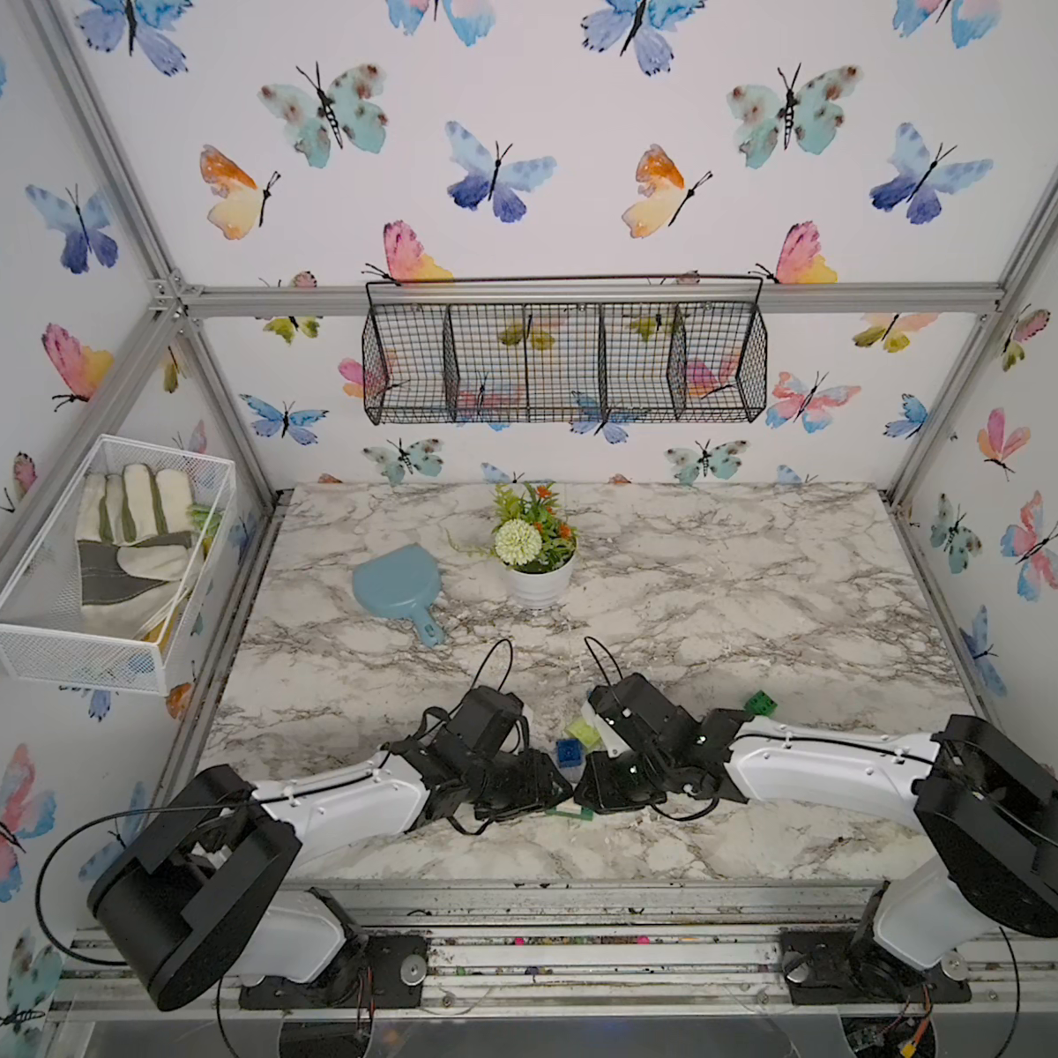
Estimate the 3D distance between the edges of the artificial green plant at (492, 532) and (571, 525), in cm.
13.6
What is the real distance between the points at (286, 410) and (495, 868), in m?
0.803
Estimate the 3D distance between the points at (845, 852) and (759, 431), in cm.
68.4
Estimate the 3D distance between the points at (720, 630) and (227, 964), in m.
0.794
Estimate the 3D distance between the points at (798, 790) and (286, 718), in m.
0.711
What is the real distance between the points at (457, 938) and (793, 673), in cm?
59.2
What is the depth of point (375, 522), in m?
1.206
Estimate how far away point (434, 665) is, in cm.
101.1
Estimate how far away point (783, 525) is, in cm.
119.9
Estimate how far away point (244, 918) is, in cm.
44.0
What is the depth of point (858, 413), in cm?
113.8
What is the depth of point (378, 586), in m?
1.107
